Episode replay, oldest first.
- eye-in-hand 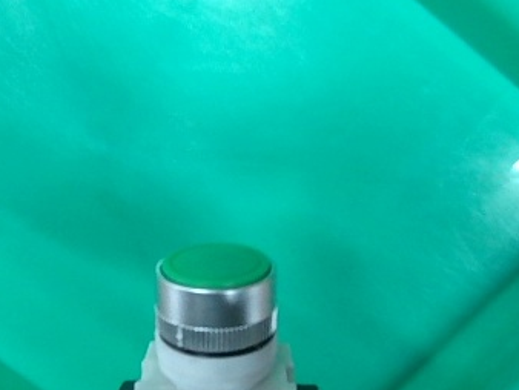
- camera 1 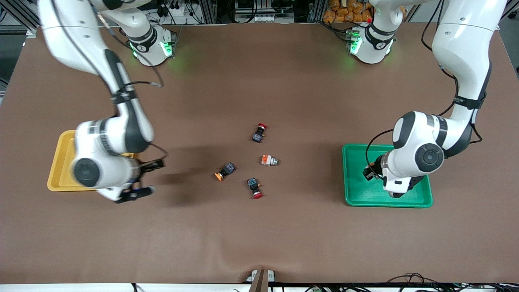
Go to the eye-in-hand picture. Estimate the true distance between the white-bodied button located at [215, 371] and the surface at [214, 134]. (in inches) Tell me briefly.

Roughly 4.1 in in a straight line.

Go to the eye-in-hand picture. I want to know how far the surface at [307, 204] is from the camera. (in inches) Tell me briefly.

8.5 in, roughly.

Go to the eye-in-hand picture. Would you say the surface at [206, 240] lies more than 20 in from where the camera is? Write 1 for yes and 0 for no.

0

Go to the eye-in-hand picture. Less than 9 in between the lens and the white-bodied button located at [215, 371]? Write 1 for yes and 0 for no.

1

